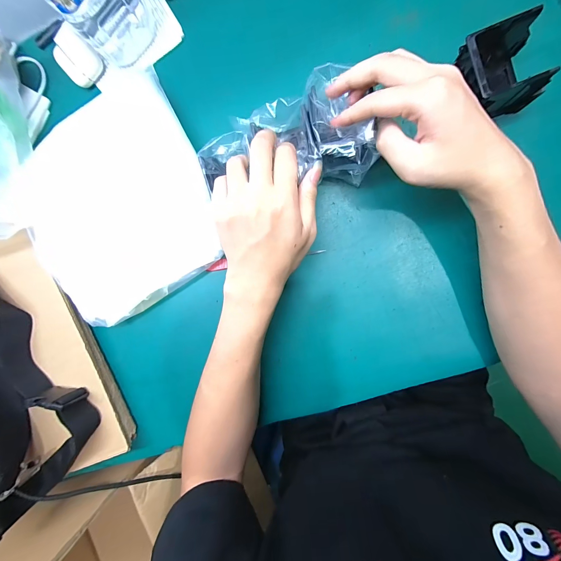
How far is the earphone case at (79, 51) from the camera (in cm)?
34.3
